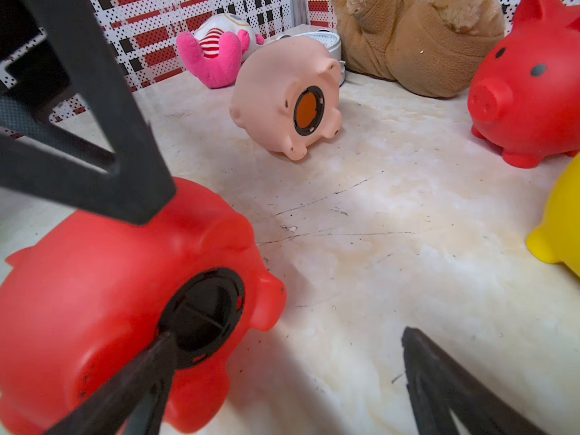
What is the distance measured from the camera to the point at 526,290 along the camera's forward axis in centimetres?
16.1

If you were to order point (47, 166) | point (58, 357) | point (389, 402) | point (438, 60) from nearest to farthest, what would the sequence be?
point (47, 166), point (58, 357), point (389, 402), point (438, 60)

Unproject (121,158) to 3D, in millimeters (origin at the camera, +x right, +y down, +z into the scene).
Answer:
(-43, -14, 61)

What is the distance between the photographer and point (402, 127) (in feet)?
0.965

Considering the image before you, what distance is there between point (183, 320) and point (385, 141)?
0.266 metres

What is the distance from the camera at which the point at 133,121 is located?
0.198 feet

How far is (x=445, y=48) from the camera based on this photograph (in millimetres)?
267

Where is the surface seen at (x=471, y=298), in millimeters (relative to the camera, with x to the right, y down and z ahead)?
(119, 49, 162)

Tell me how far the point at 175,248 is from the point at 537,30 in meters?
0.286

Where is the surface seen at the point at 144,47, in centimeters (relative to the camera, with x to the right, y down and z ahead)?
(-31.6, -34.4, 51.6)

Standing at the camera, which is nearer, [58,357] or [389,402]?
[58,357]

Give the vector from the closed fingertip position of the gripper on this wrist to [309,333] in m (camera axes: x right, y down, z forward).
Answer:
(0.014, 0.021, 0.064)

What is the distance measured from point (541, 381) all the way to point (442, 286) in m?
0.060

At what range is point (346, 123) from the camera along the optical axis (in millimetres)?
314

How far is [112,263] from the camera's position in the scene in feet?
0.277

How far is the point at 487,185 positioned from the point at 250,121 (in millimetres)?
227

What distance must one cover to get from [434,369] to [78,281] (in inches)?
4.85

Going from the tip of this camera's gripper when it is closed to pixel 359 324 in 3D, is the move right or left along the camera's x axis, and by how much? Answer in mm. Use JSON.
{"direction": "right", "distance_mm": 46}

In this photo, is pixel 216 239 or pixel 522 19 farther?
pixel 522 19

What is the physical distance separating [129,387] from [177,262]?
37 mm

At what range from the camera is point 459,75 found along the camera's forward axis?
0.282 meters

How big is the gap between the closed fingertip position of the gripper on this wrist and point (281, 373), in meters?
0.063

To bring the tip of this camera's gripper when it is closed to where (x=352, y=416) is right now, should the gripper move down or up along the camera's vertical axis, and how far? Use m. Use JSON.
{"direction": "down", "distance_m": 0.049}

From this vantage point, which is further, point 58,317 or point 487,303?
point 487,303

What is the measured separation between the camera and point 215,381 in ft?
0.383

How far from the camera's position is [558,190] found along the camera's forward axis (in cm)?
15.1

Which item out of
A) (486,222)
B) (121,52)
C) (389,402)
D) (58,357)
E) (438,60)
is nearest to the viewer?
(58,357)
